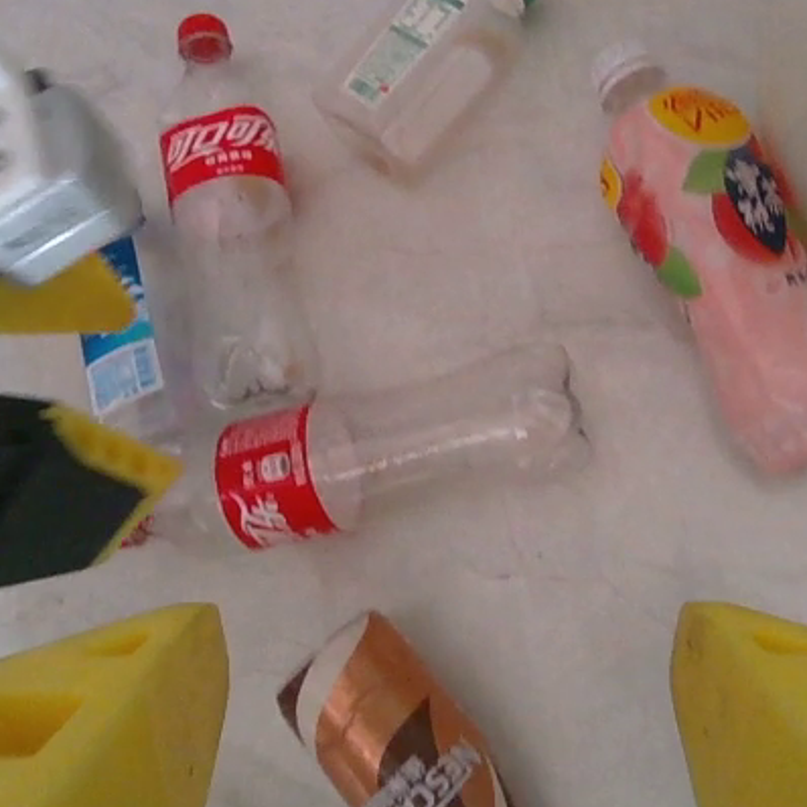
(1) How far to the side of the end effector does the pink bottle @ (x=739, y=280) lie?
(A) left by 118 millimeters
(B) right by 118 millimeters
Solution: (B) right by 118 millimeters
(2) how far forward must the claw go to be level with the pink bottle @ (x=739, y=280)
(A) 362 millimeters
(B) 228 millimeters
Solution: (B) 228 millimeters
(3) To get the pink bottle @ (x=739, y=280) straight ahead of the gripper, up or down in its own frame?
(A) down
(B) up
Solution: (A) down
